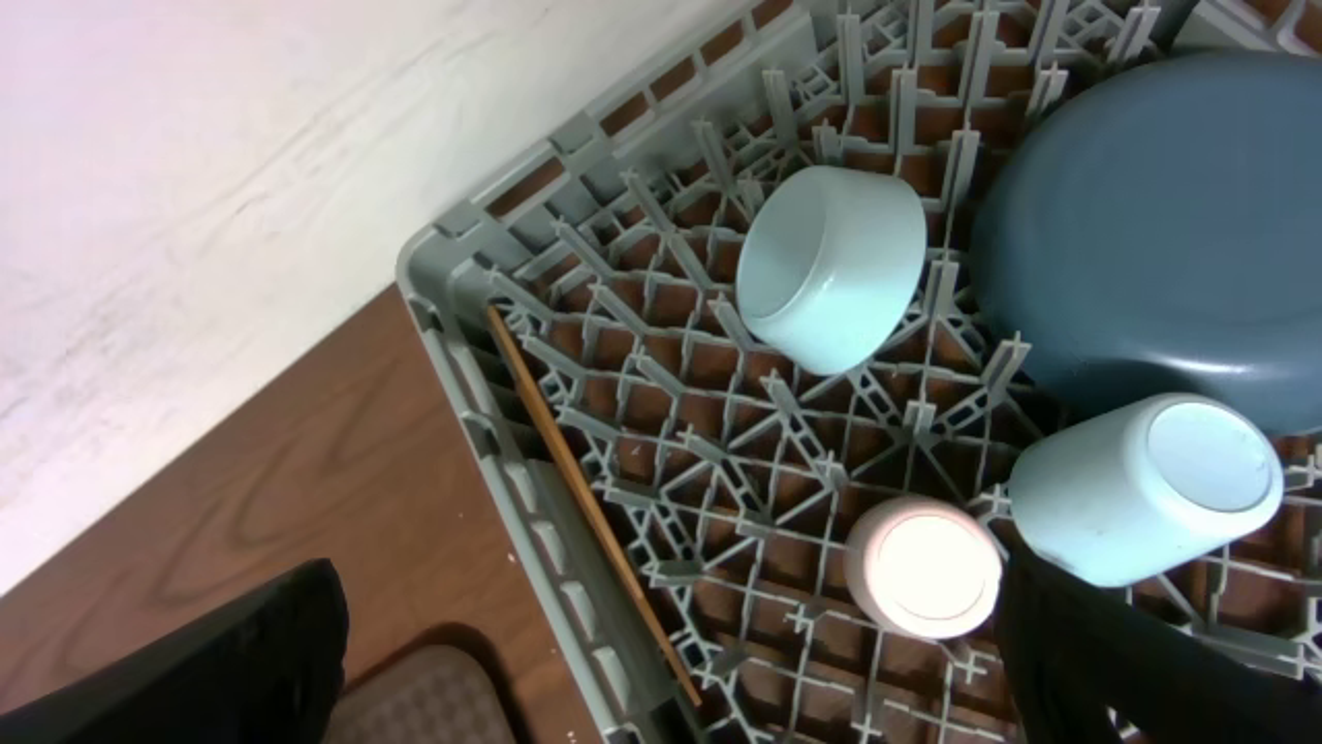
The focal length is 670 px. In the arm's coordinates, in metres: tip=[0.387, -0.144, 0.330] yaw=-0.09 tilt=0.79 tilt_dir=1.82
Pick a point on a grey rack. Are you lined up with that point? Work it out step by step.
Grey rack: at (901, 85)
Where the gripper would land if it went straight down: (836, 592)
Offset right in the picture ≈ 0.063 m
Offset up in the picture ≈ 0.274 m
Picture right, in the arm's axes = (cos(yaw), sin(yaw)) = (cos(-0.09), sin(-0.09)) = (0.996, -0.090)
Picture up, in the arm's axes = (-sin(yaw), cos(yaw)) = (0.090, 0.996)
Move = offset right * picture right + offset up * picture up = 0.063 * (0.996, -0.090) + 0.274 * (0.090, 0.996) = (0.087, 0.267) m
New position = tip + move = (0.387, -0.144) + (0.087, 0.267) = (0.474, 0.123) m
Distance to move = sqrt(0.087^2 + 0.267^2) = 0.281 m
Lined up (within 0.02 m)? 0.281 >= 0.02, so no
